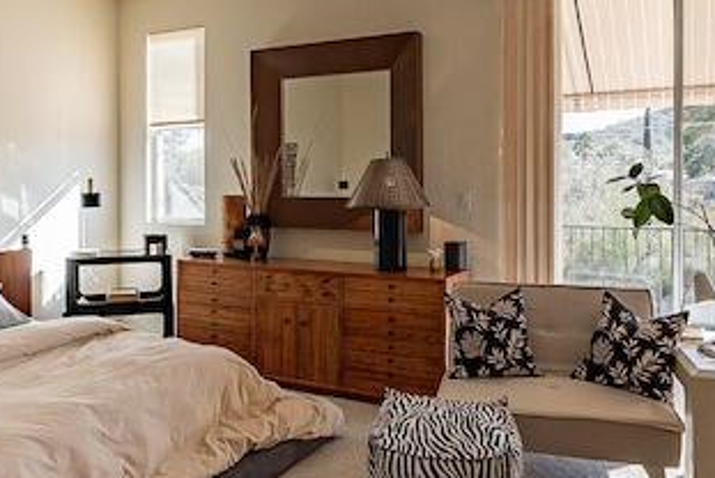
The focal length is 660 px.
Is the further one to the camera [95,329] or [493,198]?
[493,198]

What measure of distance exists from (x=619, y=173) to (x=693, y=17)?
98cm

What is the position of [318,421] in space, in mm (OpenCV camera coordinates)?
(-205, 908, 3444)

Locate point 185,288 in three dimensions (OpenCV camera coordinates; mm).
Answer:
(-1259, 343, 4818)

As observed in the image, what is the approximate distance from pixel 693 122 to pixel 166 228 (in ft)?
12.8

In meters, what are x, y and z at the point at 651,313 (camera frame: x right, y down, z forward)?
(1.43, 0.35, 3.35)

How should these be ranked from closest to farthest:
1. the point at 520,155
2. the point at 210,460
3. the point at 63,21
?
the point at 210,460 → the point at 520,155 → the point at 63,21

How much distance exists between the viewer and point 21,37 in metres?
4.66

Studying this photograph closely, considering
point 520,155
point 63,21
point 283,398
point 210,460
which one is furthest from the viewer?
point 63,21

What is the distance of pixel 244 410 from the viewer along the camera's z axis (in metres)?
3.24

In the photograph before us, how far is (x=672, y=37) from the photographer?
3847mm

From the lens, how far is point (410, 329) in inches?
158

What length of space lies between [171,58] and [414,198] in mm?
2612

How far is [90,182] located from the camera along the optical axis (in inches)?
209

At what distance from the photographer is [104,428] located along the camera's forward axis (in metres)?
2.48

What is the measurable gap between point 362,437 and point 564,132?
2.20 meters

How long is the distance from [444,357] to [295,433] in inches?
41.5

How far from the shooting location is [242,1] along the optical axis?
4.91 m

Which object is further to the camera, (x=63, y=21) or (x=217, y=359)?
(x=63, y=21)

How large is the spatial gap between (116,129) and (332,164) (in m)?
2.13

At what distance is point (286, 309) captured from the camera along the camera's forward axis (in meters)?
4.42

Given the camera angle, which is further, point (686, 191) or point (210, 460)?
point (686, 191)

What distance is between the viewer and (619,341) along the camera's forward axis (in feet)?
10.3
